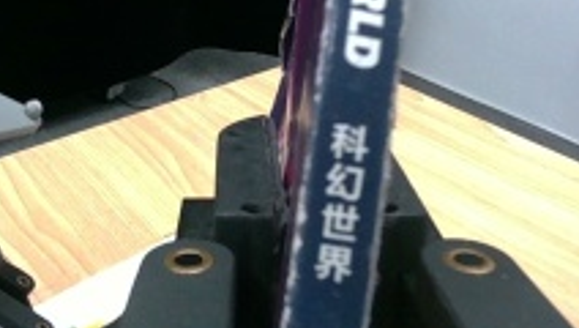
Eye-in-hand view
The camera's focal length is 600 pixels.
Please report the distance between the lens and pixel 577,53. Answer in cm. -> 145.5 cm
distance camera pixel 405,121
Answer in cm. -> 49.9 cm
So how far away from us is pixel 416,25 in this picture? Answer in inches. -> 69.4 in
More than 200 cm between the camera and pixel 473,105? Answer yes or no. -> no
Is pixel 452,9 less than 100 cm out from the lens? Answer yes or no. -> no
